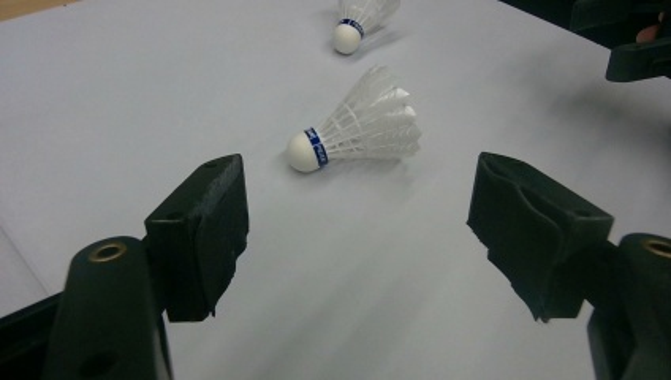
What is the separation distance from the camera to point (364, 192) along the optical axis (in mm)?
227

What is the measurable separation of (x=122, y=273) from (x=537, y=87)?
378 millimetres

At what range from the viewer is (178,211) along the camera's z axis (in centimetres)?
7.4

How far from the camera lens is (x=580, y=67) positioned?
371 millimetres

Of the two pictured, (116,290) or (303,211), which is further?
(303,211)

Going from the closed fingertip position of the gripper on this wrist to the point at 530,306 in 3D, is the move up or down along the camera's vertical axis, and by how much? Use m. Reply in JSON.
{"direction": "down", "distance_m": 0.021}

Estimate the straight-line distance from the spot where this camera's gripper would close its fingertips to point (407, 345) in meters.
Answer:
0.096

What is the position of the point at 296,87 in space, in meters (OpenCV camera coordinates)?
(-0.031, -0.084, 0.282)

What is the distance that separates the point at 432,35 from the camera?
0.371 meters

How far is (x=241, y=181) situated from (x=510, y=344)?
16.6 centimetres

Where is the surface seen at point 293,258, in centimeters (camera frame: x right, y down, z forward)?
(-2.3, 3.9, 19.2)

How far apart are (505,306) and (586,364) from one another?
4.6cm

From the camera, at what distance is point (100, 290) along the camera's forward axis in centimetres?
6.1

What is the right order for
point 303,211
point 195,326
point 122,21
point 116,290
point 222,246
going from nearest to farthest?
point 116,290
point 222,246
point 195,326
point 303,211
point 122,21

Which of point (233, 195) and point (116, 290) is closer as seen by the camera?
point (116, 290)

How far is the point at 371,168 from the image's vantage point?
0.788 feet

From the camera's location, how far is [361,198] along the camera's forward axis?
22.3 centimetres

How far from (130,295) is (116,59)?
28.4 centimetres

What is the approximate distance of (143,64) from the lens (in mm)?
275

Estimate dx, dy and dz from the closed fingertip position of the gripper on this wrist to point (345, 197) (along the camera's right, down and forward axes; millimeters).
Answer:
(-3, -2, 110)

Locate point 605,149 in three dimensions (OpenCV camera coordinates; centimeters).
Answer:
(23.1, -3.4, 28.9)

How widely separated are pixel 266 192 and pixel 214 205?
5.35 inches

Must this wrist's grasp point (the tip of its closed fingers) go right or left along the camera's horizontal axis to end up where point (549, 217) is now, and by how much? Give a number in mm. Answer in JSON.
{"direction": "right", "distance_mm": 37}

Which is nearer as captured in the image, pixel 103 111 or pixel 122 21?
pixel 103 111

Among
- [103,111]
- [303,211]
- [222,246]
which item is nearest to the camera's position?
[222,246]

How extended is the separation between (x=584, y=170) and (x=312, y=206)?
0.722 feet

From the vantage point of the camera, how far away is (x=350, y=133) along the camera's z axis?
0.212 meters
